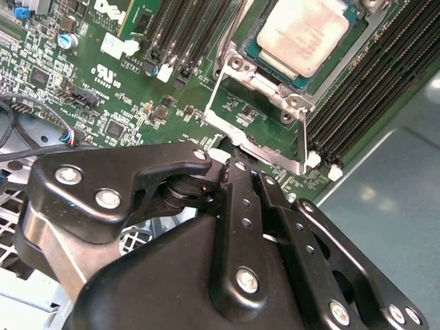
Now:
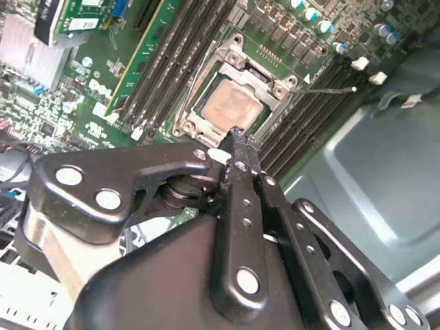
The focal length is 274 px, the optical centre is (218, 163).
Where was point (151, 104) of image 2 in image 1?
[184, 31]
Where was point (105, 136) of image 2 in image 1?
[118, 85]
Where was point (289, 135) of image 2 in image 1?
[378, 70]
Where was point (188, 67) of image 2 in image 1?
out of view
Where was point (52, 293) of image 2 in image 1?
[53, 304]
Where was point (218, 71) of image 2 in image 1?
out of view
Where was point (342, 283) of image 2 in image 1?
on the gripper
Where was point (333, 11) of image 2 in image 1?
out of view
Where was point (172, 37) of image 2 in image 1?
out of view
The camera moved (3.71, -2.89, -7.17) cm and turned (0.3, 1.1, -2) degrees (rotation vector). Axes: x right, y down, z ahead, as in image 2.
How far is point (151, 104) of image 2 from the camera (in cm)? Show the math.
In image 1: (184, 31)
Lens distortion: small
Corrected for the turn = (184, 31) rotated by (-0.3, -1.1, 2) degrees = (183, 31)
Parallax in y = 31 - 104 = -73 px
Pixels from centre = 31 - 163 = -132 px
Depth = (focal length × move down - pixels from centre × move ahead) / parallax = (274 × (-2.89) - (-132) × (-7.17)) / (-73) = (-791.86 - 946.44) / (-73) = -1738.3 / (-73) = 23.8 cm
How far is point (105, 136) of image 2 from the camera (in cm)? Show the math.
In image 1: (118, 85)
Lens distortion: small
Corrected for the turn = (118, 85) rotated by (-0.3, -1.1, 2) degrees = (115, 82)
Parallax in y = 82 - 136 = -54 px
Pixels from centre = 82 - 163 = -81 px
Depth = (focal length × move down - pixels from centre × move ahead) / parallax = (274 × (-2.89) - (-81) × (-7.17)) / (-54) = (-791.86 - 580.77) / (-54) = -1372.63 / (-54) = 25.4 cm
